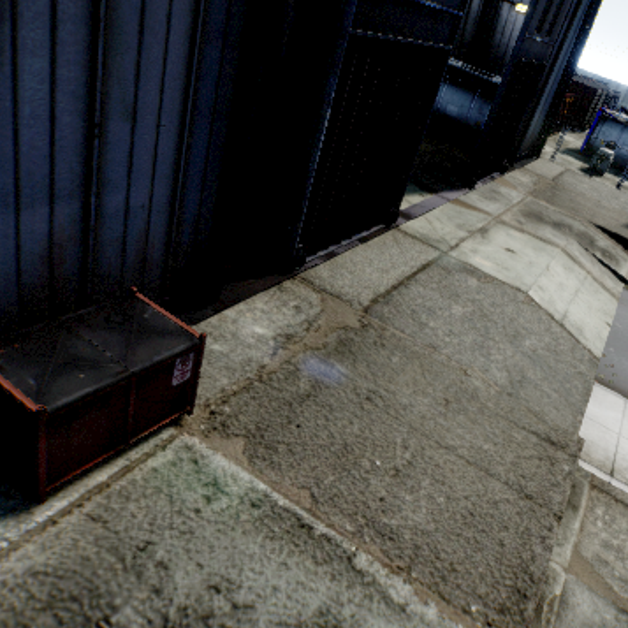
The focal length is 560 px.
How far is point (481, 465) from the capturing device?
7637mm

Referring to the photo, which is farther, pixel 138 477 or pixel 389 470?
pixel 389 470

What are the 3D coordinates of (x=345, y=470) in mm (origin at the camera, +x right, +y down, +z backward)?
(434, 1960, -7071)

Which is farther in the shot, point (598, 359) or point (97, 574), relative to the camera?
point (598, 359)

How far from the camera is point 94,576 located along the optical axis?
17.8ft

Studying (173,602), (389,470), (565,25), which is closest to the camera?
(173,602)

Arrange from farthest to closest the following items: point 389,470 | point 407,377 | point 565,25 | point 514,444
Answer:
point 565,25 → point 407,377 → point 514,444 → point 389,470

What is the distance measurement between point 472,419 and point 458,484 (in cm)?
145

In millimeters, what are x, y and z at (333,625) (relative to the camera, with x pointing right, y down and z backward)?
(216, 2961, -5414)

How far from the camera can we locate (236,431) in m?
7.26

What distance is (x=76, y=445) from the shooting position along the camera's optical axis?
5.96 metres

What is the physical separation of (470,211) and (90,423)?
13747 mm

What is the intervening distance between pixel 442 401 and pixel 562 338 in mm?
5144

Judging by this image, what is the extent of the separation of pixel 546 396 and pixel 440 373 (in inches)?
92.5

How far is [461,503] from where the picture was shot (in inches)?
275

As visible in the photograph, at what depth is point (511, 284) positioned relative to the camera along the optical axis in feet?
43.0

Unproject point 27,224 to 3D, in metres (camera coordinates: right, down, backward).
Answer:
(-2.87, -0.92, -6.23)

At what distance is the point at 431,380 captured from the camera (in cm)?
905

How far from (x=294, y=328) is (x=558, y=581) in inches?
210

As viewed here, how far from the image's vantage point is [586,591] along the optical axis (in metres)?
6.82

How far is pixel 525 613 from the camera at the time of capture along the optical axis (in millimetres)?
5864

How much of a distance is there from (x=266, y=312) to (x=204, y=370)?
1.90 m

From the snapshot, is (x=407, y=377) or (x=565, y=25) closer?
(x=407, y=377)
